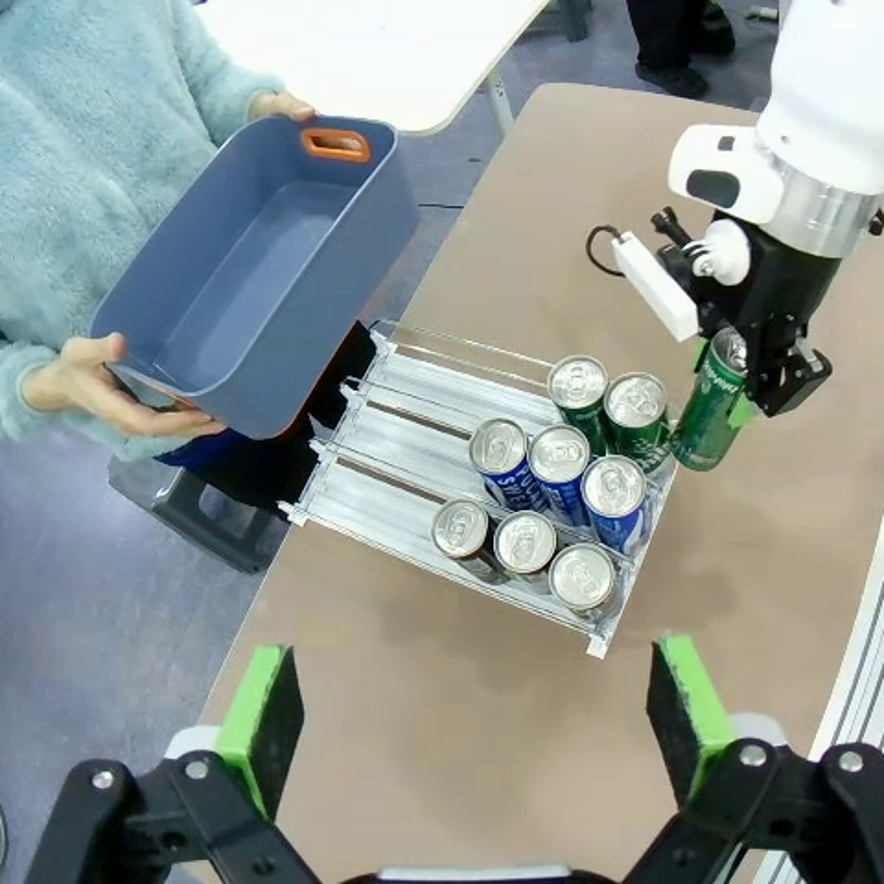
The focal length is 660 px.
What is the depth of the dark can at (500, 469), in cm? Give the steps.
True span: about 3.8 cm
Edges: (483, 475), (527, 461)
Apparent span = sqrt((527 - 483)^2 + (475 - 461)^2) = 46 px
Depth = focal length * true span / apparent span = 660 * 3.8 / 46 = 54.5 cm
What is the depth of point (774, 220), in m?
0.336
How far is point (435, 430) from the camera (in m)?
0.731
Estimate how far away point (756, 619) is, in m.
0.572
